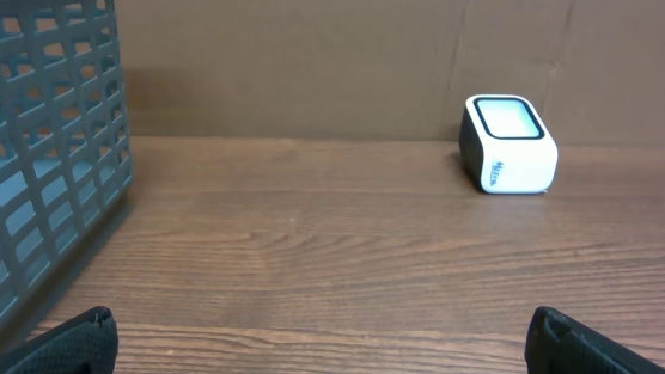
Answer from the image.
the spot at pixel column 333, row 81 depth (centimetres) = 59
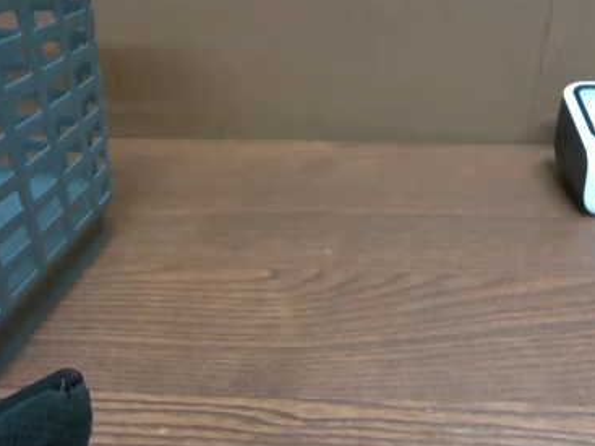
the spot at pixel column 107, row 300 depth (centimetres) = 39
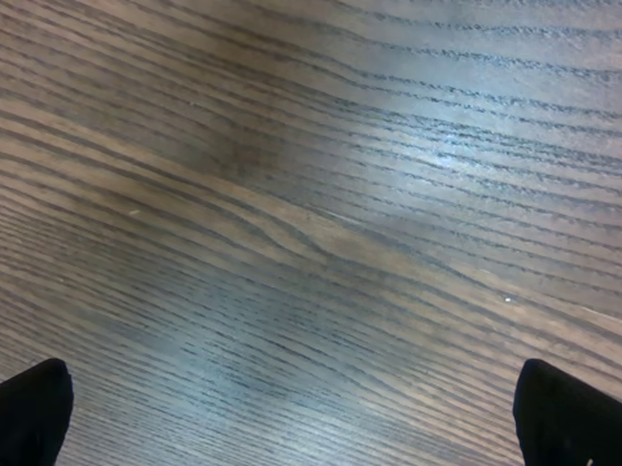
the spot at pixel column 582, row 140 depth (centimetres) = 15
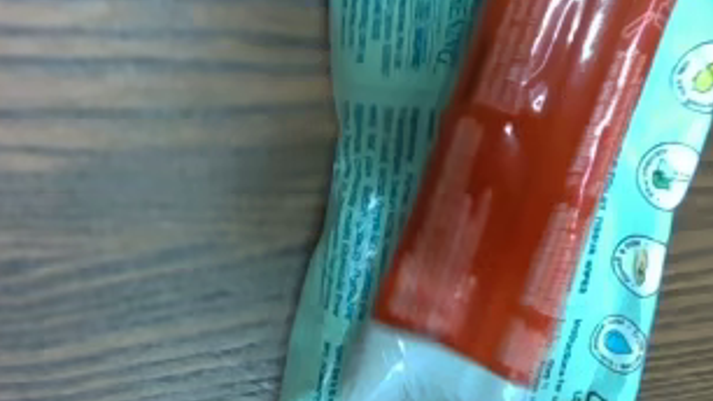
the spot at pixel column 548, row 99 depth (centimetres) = 10
